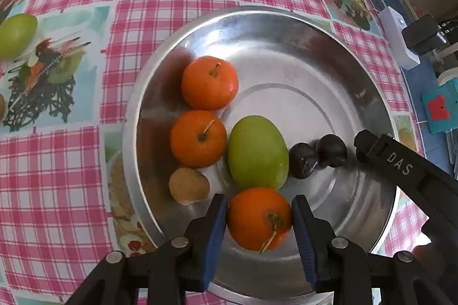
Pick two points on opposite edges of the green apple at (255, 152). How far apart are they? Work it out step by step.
Actual span ≈ 3.8 cm
Opposite edges: (227, 152), (287, 152)
Span in the image = 287 - 227 = 60 px
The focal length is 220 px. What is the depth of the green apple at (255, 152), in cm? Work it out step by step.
Distance = focal length × actual span / span in the image = 220 × 3.8 / 60 = 13.9 cm
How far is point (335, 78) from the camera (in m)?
0.21
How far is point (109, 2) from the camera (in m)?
0.15
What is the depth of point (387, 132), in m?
0.20
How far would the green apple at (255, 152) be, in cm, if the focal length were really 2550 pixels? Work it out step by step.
Distance = focal length × actual span / span in the image = 2550 × 3.8 / 60 = 161.5 cm
